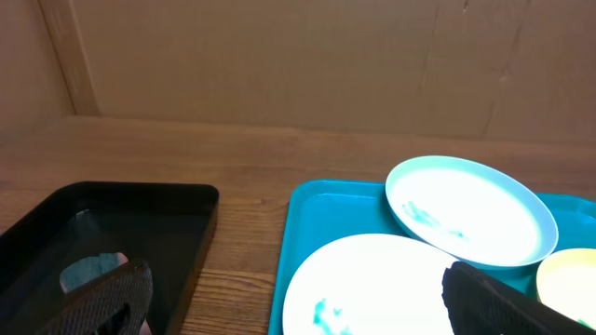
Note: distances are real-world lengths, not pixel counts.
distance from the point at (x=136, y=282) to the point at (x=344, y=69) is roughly 0.55 m
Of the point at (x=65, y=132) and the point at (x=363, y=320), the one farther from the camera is the point at (x=65, y=132).
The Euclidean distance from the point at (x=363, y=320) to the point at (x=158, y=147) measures 0.44 m.
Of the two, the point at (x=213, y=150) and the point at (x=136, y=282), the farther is the point at (x=213, y=150).
